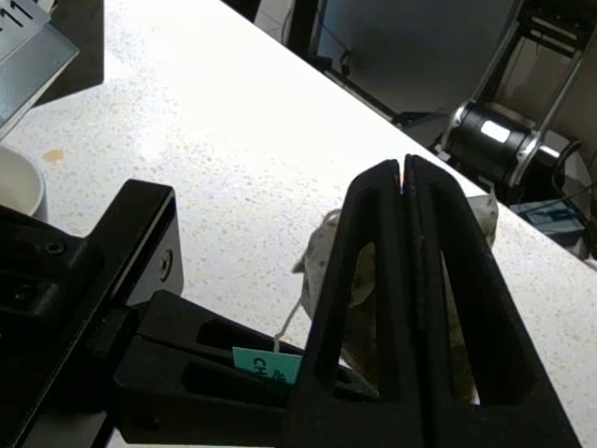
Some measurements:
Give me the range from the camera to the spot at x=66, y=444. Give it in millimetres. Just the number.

181

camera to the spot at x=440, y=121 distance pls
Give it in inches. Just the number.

69.9

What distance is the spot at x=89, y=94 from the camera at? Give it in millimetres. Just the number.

621

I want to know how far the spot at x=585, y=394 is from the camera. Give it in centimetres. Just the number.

46.6

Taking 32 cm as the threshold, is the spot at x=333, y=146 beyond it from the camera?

Yes

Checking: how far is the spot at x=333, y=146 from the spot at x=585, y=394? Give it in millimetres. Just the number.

295

